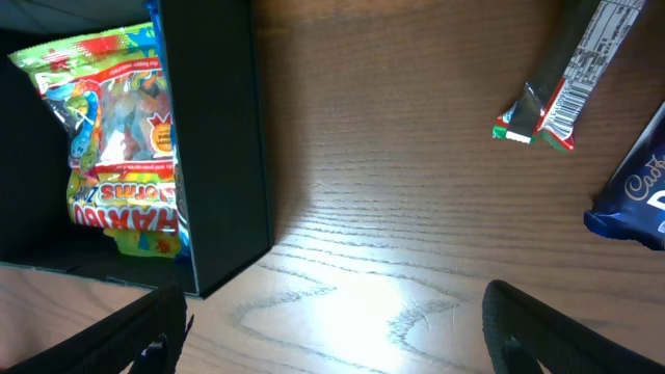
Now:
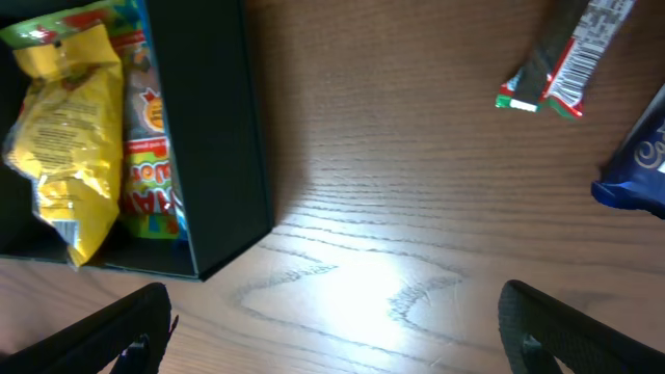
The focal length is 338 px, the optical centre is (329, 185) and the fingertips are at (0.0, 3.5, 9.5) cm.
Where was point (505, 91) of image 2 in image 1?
[501, 123]
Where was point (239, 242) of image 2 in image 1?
[240, 260]
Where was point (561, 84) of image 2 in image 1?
[553, 119]
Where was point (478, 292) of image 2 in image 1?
[476, 316]
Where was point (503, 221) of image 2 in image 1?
[500, 247]
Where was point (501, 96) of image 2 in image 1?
[497, 127]
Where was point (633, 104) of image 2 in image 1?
[622, 138]
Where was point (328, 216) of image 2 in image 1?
[329, 238]
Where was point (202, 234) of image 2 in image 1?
[204, 253]
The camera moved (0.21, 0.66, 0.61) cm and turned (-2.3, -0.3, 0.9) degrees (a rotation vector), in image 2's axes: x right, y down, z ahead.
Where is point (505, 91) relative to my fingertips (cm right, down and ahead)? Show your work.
In image 1: (501, 123)
Lens distortion: small
Corrected for the turn = (501, 123) rotated by (2.3, 0.3, -0.9) degrees = (504, 106)
Parallax in y = 106 − 91 = 15 px
Pixels from centre = 106 − 185 = -79 px
Depth = (focal length × move down − pixels from centre × move ahead) ÷ parallax = (338 × 0.66 − (-79) × 0.61) ÷ 15 = (223.08 − (-48.19)) ÷ 15 = 271.27 ÷ 15 = 18.1 cm
Right of the camera = (x − centre x) × depth ÷ focal length = (505 − 329) × 18.1 ÷ 338 = 9.4 cm
Down from the camera = (y − centre y) × depth ÷ focal length = (91 − 185) × 18.1 ÷ 338 = -5.0 cm
Offset = (right, down, depth) − fingertips = (9.4, -5.0, 18.1) − (0.0, 3.5, 9.5) = (9.4, -8.5, 8.6) cm
Between the fingers? no
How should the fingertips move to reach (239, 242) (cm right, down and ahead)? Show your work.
In image 1: (240, 260)
Lens distortion: small
Corrected for the turn = (240, 260) rotated by (2.3, 0.3, -0.9) degrees = (244, 247)
Parallax in x = 244 − 239 = 5 px, too small to triangulate
Depth by eye ≈ 21.7 cm
Right of the camera = (x − centre x) × depth ÷ focal length = (239 − 329) × 21.7 ÷ 338 = -5.8 cm
Down from the camera = (y − centre y) × depth ÷ focal length = (242 − 185) × 21.7 ÷ 338 = 3.7 cm
Offset = (right, down, depth) − fingertips = (-5.8, 3.7, 21.7) − (0.0, 3.5, 9.5) = (-5.8, 0.2, 12.2) cm
Between the fingers? no
